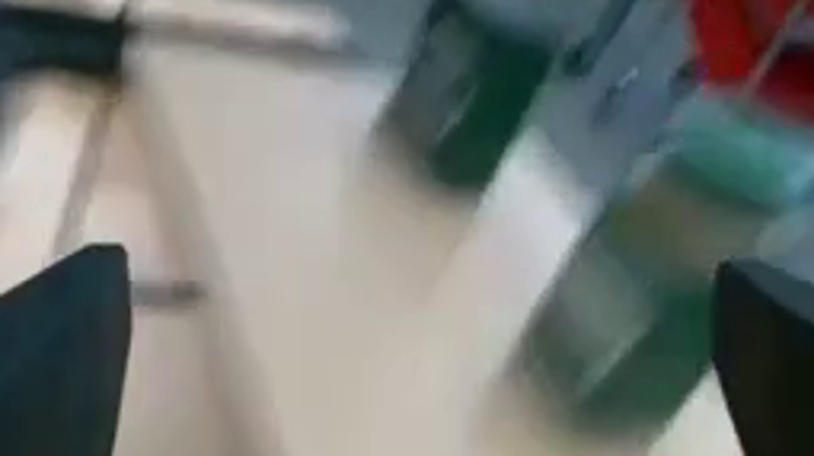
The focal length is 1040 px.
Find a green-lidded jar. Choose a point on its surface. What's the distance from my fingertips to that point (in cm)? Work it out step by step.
Where the fingertips would meet: at (428, 301), depth: about 10.9 cm
Green-lidded jar: at (614, 355), depth: about 30.4 cm
Forward = object depth - fingertip depth = 30.4 - 10.9 = 19.5 cm
Right of the fingertips: about 7.4 cm
Down from the fingertips: about 4.9 cm
Straight-line distance = sqrt(forward^2 + right^2 + down^2) = sqrt(19.5^2 + 7.4^2 + 4.9^2) = 21.4 cm
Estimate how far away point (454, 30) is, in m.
0.418
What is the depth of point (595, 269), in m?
0.313
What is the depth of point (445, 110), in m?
0.420
